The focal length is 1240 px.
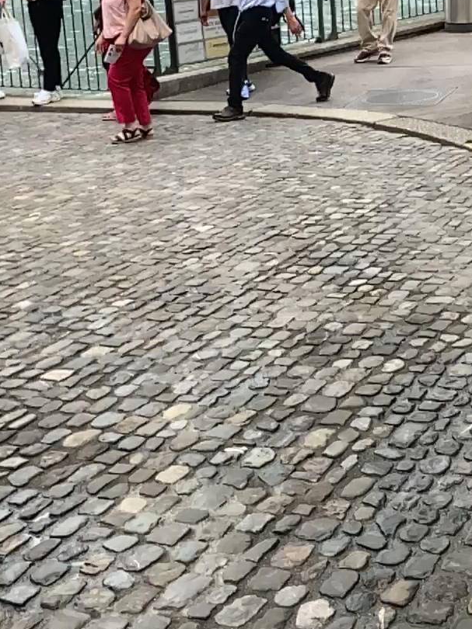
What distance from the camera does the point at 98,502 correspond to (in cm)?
351

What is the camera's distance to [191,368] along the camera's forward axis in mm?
4452

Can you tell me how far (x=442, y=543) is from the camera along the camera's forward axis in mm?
3181

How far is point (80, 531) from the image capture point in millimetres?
3357

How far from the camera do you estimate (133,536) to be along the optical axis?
3.30m

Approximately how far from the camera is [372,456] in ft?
12.1
